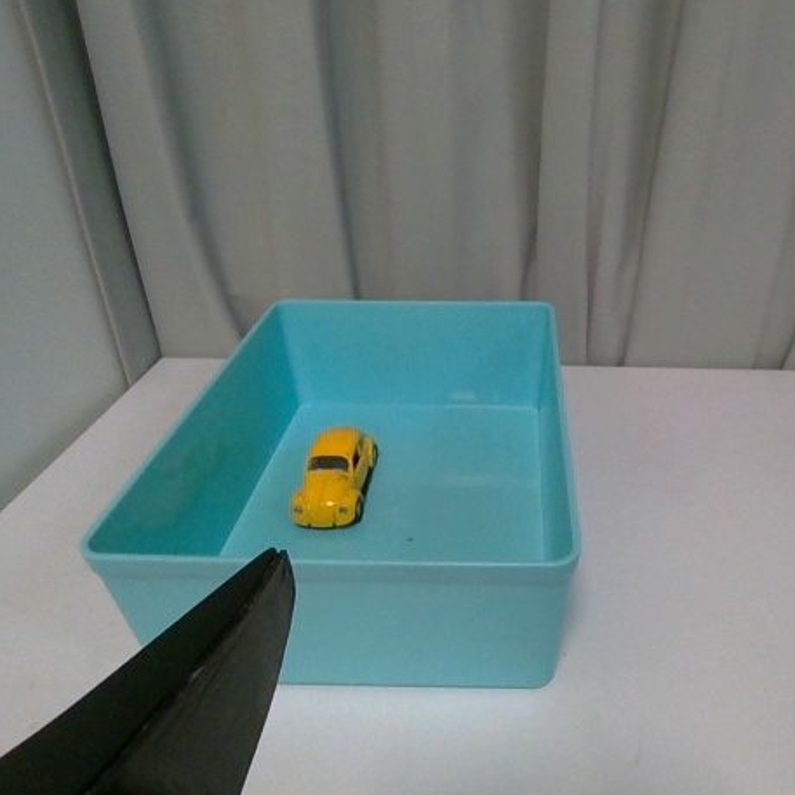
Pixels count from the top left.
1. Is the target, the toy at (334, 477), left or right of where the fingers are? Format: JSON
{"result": "left"}
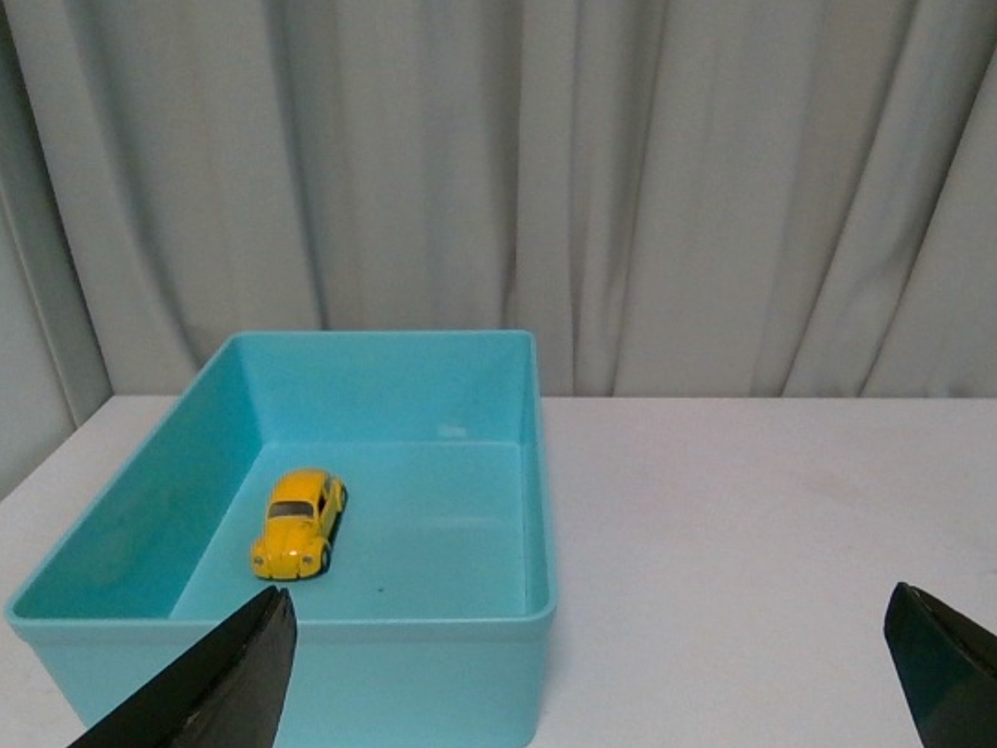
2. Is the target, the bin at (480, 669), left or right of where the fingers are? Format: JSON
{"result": "left"}
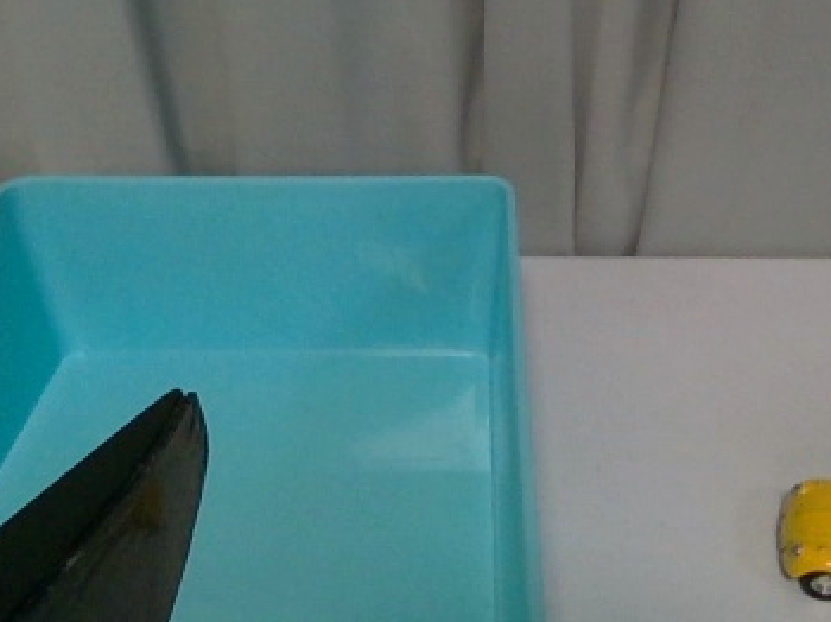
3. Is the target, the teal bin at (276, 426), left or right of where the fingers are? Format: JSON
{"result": "left"}
